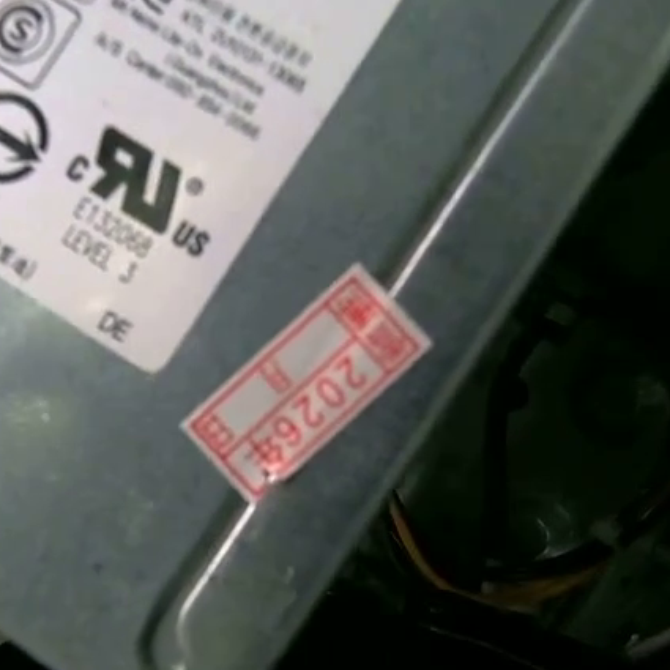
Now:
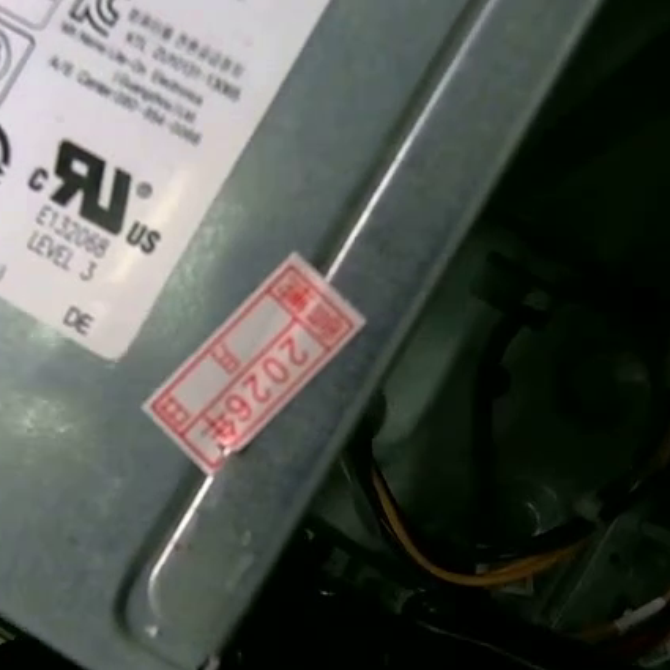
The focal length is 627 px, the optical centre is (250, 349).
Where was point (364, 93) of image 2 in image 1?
[443, 92]
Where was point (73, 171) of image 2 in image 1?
[116, 161]
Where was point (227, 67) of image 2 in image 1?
[293, 54]
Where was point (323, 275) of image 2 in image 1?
[388, 290]
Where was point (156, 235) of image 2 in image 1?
[205, 237]
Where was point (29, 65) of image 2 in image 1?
[73, 42]
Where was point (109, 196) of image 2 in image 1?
[155, 191]
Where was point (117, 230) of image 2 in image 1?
[162, 229]
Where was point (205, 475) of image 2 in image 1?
[247, 503]
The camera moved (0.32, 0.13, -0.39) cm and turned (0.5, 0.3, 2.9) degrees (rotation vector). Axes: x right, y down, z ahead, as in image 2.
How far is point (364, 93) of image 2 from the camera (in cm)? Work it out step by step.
Same point in image 1: (443, 92)
Lens distortion: small
Without the rotation = (443, 92) rotated by (-0.5, -0.3, -2.9) degrees = (426, 89)
Parallax in x = 426 − 364 = 62 px
Pixels from centre = 426 − 250 = 176 px
Depth = (focal length × move right − pixels from centre × move ahead) / parallax = (627 × 0.32 − 176 × (-0.39)) / 62 = (200.64 − (-68.64)) / 62 = 269.28 / 62 = 4.3 cm
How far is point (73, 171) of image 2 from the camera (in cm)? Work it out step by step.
Same point in image 1: (116, 161)
Lens distortion: small
Without the rotation = (116, 161) rotated by (-0.5, -0.3, -2.9) degrees = (104, 174)
Parallax in x = 104 − 73 = 31 px
Pixels from centre = 104 − 250 = -146 px
Depth = (focal length × move right − pixels from centre × move ahead) / parallax = (627 × 0.32 − (-146) × (-0.39)) / 31 = (200.64 − 56.94) / 31 = 143.7 / 31 = 4.6 cm
